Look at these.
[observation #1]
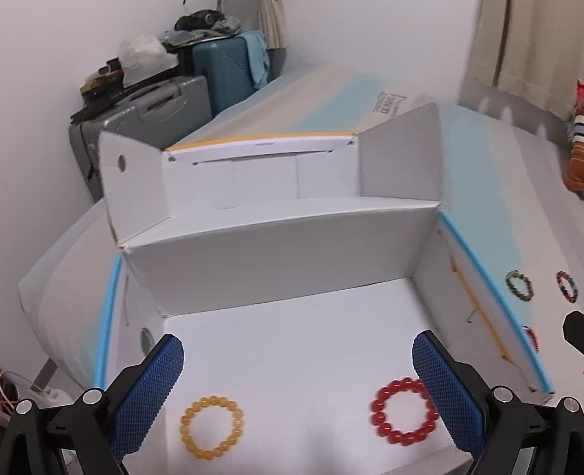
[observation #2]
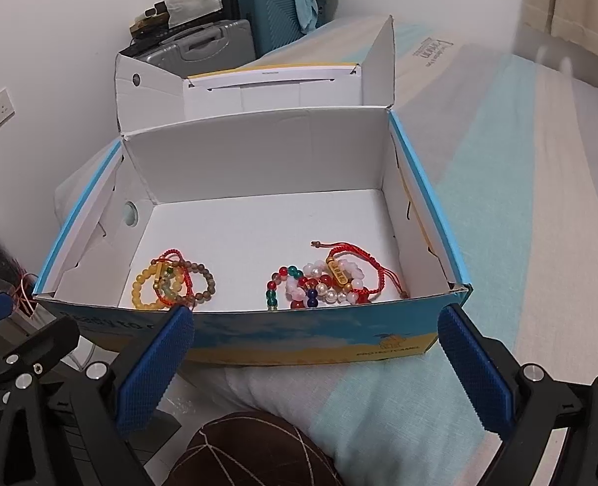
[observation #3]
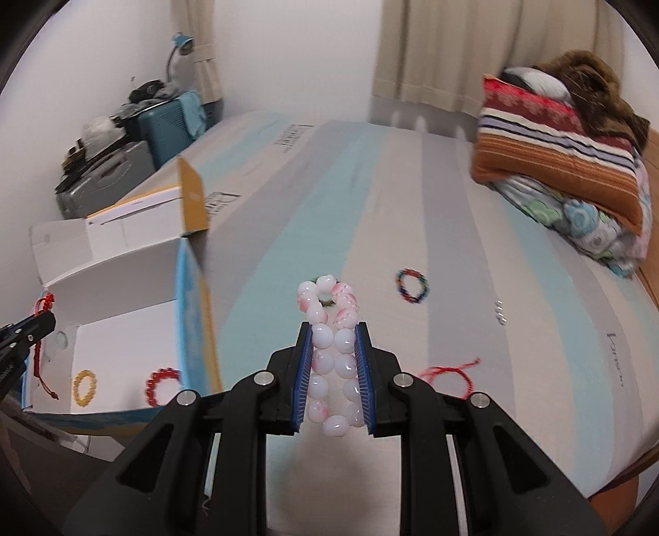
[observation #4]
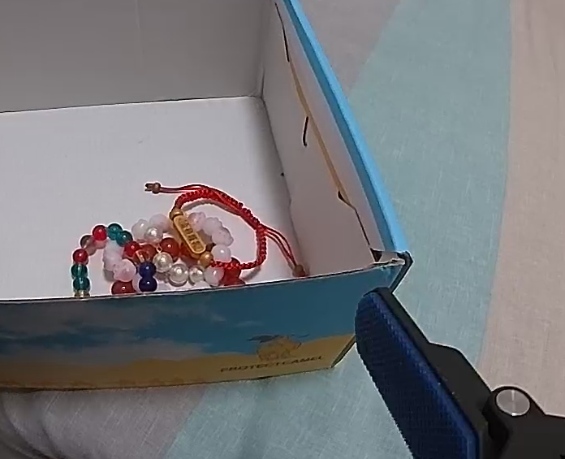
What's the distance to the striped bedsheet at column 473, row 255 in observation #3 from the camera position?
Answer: 49.6 centimeters or so.
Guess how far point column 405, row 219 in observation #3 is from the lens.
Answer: Around 57.6 centimeters.
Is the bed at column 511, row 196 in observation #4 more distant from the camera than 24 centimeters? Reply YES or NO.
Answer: YES
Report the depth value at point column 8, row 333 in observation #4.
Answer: Around 17.5 centimeters.
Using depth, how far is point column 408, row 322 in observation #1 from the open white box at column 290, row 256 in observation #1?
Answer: Looks like 16.6 centimeters.
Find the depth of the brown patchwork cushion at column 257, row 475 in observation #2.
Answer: The camera is 18.9 centimeters from the brown patchwork cushion at column 257, row 475 in observation #2.
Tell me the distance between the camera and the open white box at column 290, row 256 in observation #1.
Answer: I'd estimate 29.3 centimeters.
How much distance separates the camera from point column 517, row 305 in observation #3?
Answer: Estimated at 39.7 centimeters.
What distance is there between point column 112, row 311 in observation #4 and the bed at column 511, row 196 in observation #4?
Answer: I get 32.1 centimeters.
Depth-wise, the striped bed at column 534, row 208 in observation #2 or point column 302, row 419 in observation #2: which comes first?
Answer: point column 302, row 419 in observation #2
